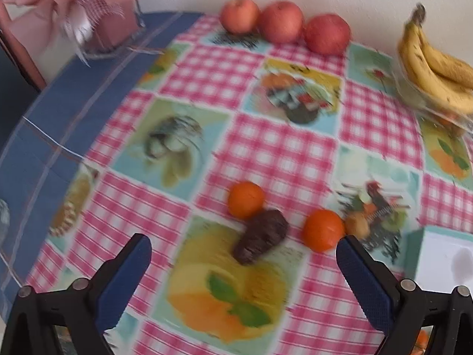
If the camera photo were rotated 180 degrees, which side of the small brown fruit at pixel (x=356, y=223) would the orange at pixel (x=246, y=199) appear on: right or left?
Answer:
Right.
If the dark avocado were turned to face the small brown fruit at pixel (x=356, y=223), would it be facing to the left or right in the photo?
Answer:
Right.
